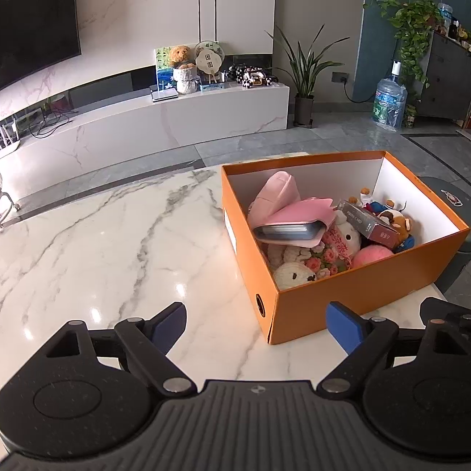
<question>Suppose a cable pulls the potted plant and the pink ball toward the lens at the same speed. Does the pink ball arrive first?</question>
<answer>Yes.</answer>
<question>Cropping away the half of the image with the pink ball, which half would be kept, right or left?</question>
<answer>Left.</answer>
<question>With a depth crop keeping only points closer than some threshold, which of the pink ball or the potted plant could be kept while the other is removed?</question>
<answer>The pink ball.</answer>
